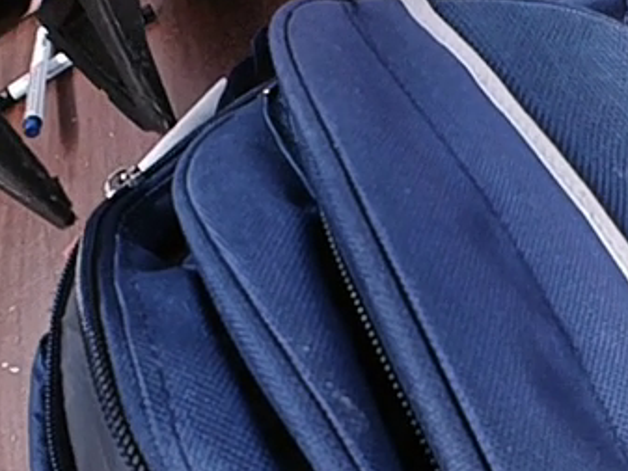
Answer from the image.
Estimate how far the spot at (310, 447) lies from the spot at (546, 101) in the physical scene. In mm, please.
Approximately 106 mm.
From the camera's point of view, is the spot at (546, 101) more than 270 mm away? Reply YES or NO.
NO
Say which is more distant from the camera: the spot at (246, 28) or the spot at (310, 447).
The spot at (246, 28), by depth.
